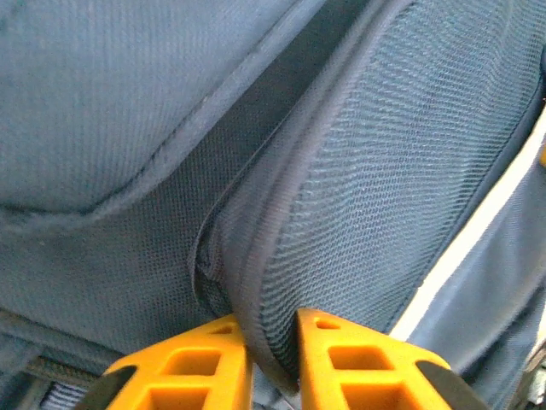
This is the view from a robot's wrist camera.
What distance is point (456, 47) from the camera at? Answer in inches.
Estimated at 4.2 inches.
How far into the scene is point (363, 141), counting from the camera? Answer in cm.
The camera is 9.2 centimeters from point (363, 141).
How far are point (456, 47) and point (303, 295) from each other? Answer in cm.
~9.4 centimeters
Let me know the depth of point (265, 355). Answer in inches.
Point (265, 355) sits about 2.9 inches away.
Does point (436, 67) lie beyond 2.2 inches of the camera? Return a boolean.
True
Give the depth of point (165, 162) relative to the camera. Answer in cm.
That's 8.1 centimeters.
